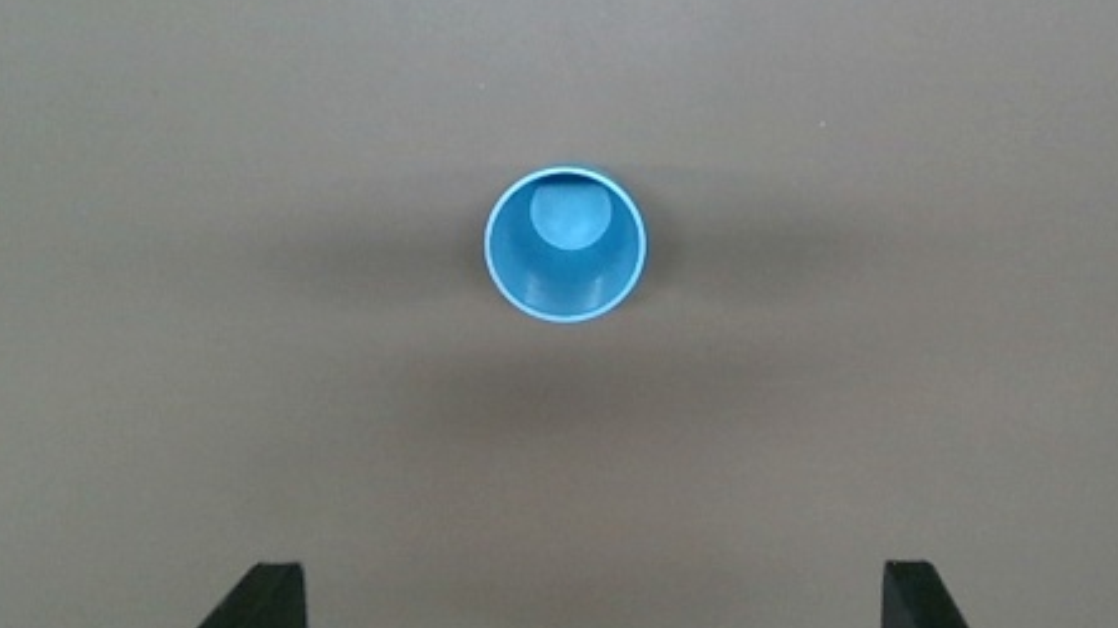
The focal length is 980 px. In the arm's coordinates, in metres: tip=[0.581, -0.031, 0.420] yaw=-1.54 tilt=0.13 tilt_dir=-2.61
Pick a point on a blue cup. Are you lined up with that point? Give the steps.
Blue cup: pixel (564, 238)
Going straight down, the gripper lands at: (597, 183)
Error right in the picture ≈ -0.020 m
Error up in the picture ≈ -0.031 m
Picture right, in the arm's axes = (cos(yaw), sin(yaw)) = (cos(-1.54), sin(-1.54)) = (0.031, -1.000)
Picture up, in the arm's axes = (-sin(yaw), cos(yaw)) = (1.000, 0.031)
Move = error right × picture right + error up × picture up = -0.020 × (0.031, -1.000) + (-0.031) × (1.000, 0.031) = (-0.032, 0.019) m
New position = tip + move = (0.581, -0.031) + (-0.032, 0.019) = (0.549, -0.012) m
Length of the move = √((-0.032)² + 0.019²) = 0.037 m
Lined up (within 0.02 m)? 0.037 ≥ 0.02, so no
